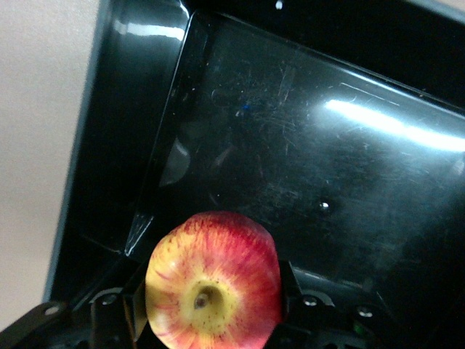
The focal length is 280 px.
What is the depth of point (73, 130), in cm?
23.4
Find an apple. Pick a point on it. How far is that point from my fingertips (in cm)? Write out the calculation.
Where the fingertips would meet: pixel (217, 284), depth ≈ 16.4 cm
Apple: pixel (213, 279), depth ≈ 12.2 cm
Forward = object depth - fingertip depth = 12.2 - 16.4 = -4.2 cm
Right of the fingertips ≈ 0.1 cm
Down from the fingertips ≈ -1.8 cm
Straight-line distance = √(forward² + right² + down²) = √((-4.2)² + 0.1² + (-1.8)²) = 4.6 cm
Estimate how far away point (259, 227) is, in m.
0.147
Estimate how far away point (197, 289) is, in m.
0.124
